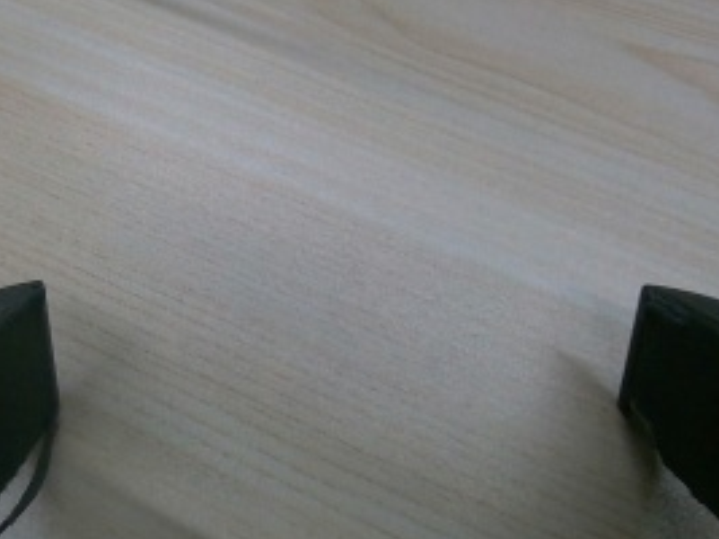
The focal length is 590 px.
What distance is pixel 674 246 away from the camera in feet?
0.392

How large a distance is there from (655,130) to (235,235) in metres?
0.092

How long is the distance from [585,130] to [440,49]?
3.7cm

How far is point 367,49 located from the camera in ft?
0.443

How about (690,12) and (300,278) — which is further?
(690,12)

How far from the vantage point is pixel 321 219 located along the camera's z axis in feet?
0.372

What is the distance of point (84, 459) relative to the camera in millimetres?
89

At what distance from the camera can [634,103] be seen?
135 millimetres

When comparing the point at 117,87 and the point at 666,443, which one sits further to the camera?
the point at 117,87

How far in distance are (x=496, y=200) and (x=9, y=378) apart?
9.1cm

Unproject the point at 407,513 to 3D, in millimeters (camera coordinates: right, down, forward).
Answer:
(7, 37, 92)

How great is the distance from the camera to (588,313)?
11.1cm

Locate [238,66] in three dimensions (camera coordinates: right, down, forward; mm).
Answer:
(-27, -46, 129)

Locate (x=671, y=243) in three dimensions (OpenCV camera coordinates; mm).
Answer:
(59, -5, 120)

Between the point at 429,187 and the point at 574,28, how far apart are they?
6.0 cm

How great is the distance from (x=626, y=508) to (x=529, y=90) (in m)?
0.085

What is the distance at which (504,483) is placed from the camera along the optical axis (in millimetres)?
96

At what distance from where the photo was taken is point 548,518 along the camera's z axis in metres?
0.094

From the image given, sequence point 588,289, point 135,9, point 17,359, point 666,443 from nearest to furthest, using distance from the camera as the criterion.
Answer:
point 17,359 < point 666,443 < point 588,289 < point 135,9

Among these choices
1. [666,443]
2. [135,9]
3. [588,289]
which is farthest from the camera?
[135,9]

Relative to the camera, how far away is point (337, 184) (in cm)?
11.7

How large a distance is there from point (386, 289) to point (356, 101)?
0.045 m
